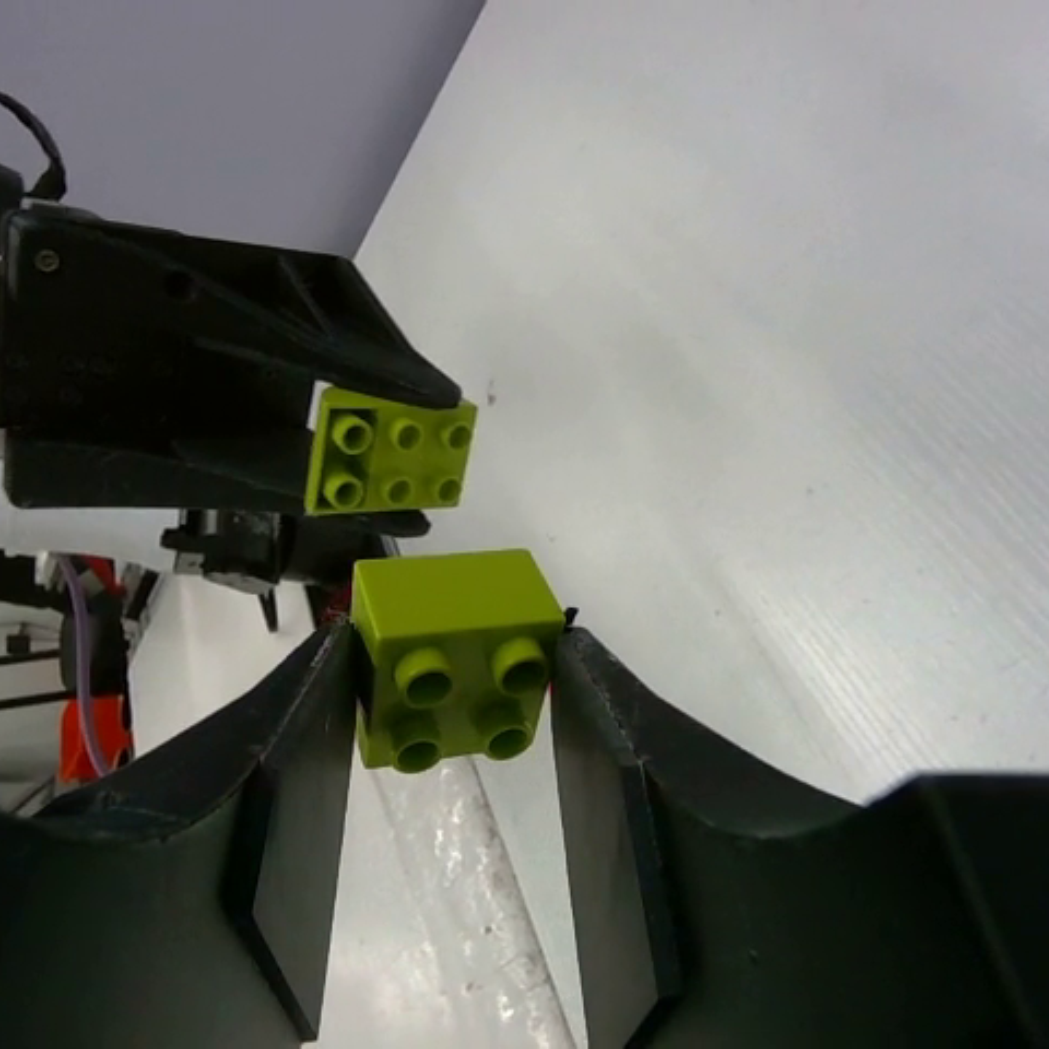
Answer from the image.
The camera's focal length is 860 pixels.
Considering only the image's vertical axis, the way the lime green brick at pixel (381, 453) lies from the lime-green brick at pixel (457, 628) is up.
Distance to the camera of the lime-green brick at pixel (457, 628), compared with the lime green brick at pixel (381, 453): closer.
